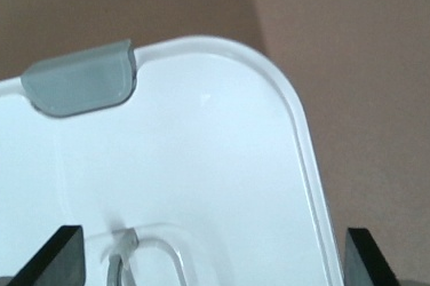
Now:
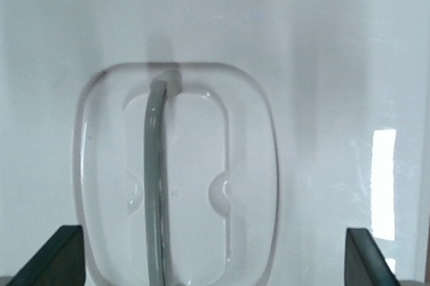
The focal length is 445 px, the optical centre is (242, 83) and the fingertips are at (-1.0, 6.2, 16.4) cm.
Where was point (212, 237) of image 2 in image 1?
out of view
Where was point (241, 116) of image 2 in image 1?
[187, 253]
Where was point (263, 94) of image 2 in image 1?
[197, 237]
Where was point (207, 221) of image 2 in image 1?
out of view
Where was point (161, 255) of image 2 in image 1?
out of view
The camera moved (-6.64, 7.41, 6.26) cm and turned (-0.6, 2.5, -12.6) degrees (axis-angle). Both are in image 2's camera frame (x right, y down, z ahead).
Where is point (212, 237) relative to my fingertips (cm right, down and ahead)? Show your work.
Match in image 1: out of view, so can't triangulate
Estimated depth ~ 21.4 cm
Right of the camera = (x - centre x) * depth / focal length = (212 - 242) * 21.4 / 445 = -1.4 cm
Down from the camera = (y - centre y) * depth / focal length = (237 - 83) * 21.4 / 445 = 7.4 cm
Offset = (right, down, depth) - fingertips = (-1.4, 7.4, 21.4) - (-1.0, 6.2, 16.4) = (-0.4, 1.2, 5.0) cm
Between the fingers? no
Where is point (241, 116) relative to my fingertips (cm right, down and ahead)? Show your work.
Match in image 1: (187, 253)
Lens distortion: small
With the camera's turn undone = (187, 253) rotated by (0.6, -2.5, 12.6) degrees = (132, 231)
Disparity in y = 231 - 116 = 115 px
Pixels from centre = 231 - 83 = 148 px
Depth = (focal length * move down - pixels from centre * move ahead) / disparity = (445 * 7.41 - 148 * 6.26) / 115 = (3297.45 - 926.48) / 115 = 2370.97 / 115 = 20.6 cm
Right of the camera = (x - centre x) * depth / focal length = (241 - 242) * 20.6 / 445 = 0.0 cm
Down from the camera = (y - centre y) * depth / focal length = (116 - 83) * 20.6 / 445 = 1.5 cm
Offset = (right, down, depth) - fingertips = (0.0, 1.5, 20.6) - (-1.0, 6.2, 16.4) = (1.0, -4.7, 4.2) cm
Between the fingers? no
